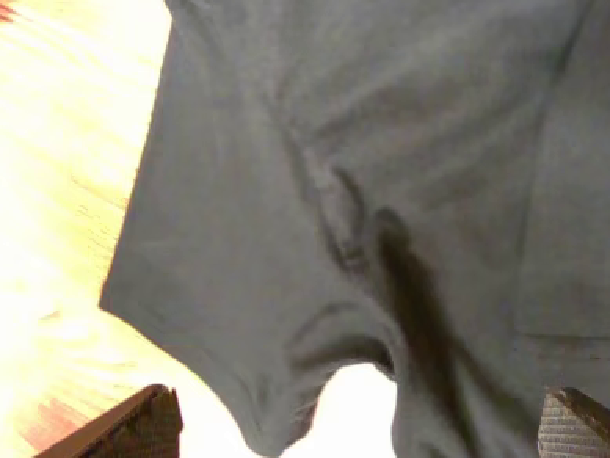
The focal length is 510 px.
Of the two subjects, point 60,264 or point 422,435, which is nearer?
point 422,435

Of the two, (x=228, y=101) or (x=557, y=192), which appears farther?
(x=228, y=101)

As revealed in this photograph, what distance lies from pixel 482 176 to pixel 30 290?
0.919 ft

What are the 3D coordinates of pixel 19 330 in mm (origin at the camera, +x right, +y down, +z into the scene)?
(-179, 64, 342)

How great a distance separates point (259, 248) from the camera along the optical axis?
231 mm

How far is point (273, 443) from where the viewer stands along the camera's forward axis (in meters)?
0.252

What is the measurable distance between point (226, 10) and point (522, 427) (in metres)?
0.205

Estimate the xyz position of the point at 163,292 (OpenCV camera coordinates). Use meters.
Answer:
(-0.071, 0.032, 0.269)

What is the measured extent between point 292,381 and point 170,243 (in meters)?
0.090

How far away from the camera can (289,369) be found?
0.238 meters

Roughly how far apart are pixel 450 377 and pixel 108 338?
0.643 feet

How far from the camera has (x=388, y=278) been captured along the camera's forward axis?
202 millimetres

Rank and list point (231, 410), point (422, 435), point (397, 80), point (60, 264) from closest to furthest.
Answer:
point (397, 80), point (422, 435), point (231, 410), point (60, 264)

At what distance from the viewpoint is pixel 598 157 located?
0.155 meters

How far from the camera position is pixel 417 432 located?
8.23 inches

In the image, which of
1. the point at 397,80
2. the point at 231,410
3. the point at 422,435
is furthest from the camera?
the point at 231,410

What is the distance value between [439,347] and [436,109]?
0.091m

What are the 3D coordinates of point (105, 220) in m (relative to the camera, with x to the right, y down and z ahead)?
(-0.103, -0.005, 0.279)

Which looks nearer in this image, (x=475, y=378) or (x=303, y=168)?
(x=475, y=378)

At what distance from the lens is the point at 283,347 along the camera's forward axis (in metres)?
0.237

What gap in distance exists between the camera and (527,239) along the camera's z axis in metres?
0.171

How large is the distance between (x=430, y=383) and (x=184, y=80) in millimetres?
169

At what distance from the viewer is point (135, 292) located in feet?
0.918
